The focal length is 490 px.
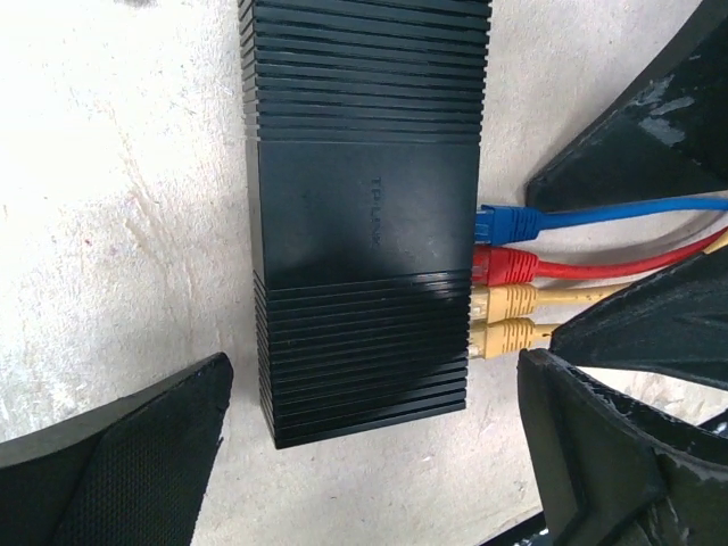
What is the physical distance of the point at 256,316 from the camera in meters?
0.158

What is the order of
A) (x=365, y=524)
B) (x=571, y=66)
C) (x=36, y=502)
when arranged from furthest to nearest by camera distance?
(x=365, y=524), (x=571, y=66), (x=36, y=502)

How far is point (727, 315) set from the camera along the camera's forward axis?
0.109m

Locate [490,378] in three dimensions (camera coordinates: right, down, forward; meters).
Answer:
(0.054, 0.044, 0.202)

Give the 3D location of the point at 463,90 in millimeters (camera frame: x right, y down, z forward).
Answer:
(29, -52, 138)

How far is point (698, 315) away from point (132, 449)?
0.126 m

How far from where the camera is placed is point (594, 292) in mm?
199

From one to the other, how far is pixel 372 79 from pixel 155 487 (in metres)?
0.106

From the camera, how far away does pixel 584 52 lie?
0.579ft

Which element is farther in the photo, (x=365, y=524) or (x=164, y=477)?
(x=365, y=524)

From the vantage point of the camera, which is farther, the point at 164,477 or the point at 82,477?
the point at 164,477

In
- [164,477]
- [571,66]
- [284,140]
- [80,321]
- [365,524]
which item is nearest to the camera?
[164,477]

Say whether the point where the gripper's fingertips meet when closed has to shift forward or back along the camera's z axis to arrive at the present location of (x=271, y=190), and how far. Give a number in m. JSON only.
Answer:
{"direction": "back", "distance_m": 0.021}

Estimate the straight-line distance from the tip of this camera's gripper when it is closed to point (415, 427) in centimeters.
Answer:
6.3

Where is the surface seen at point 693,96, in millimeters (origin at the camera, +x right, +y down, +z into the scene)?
(103, -56, 143)

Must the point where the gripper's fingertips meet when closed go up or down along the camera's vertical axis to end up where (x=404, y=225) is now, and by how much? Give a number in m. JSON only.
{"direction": "up", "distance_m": 0.039}

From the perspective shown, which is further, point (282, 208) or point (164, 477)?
point (282, 208)

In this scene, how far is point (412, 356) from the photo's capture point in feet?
0.501

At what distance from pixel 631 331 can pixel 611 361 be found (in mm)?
14

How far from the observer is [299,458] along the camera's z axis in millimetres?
182

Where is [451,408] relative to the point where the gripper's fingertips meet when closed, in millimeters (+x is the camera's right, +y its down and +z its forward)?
(25, 21, 19)

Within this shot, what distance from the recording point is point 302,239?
133mm

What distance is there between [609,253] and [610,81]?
0.234ft

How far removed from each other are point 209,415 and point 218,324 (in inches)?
1.46

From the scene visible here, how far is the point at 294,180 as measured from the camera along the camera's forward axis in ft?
0.421

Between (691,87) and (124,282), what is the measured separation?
18.0cm

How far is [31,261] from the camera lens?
0.138m
